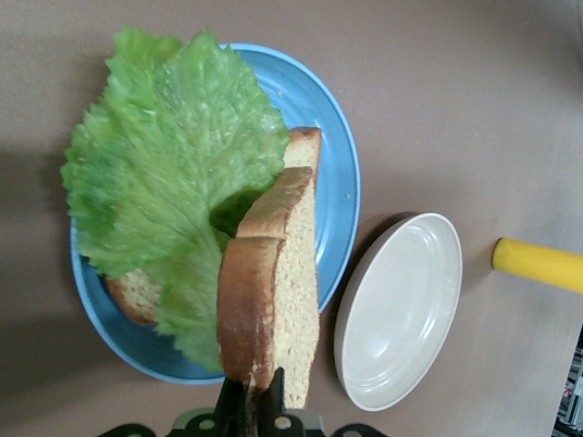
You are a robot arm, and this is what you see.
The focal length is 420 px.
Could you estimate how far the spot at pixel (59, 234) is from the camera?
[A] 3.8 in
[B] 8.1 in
[B] 8.1 in
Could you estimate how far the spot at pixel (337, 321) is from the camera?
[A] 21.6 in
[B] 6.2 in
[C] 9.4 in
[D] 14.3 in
[D] 14.3 in
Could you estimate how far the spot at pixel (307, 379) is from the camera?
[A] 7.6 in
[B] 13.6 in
[A] 7.6 in
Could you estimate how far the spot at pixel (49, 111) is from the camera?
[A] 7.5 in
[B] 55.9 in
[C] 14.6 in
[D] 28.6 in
[A] 7.5 in
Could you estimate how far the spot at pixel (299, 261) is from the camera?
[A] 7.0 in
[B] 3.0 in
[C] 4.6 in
[A] 7.0 in
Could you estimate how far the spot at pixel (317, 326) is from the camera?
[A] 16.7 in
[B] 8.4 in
[B] 8.4 in
